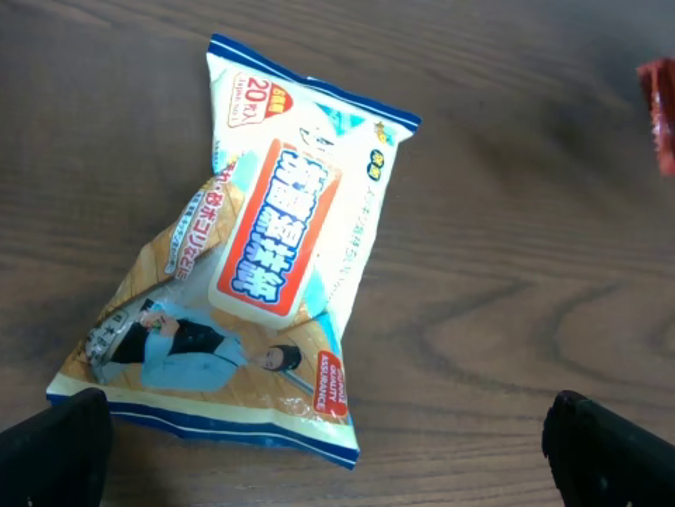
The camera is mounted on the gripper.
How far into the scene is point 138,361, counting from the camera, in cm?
19.4 cm
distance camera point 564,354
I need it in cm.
30.3 cm
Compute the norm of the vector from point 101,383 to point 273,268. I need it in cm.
9.1 cm
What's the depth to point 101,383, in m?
0.189 m
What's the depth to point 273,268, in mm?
227 mm
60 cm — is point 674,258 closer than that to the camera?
Yes
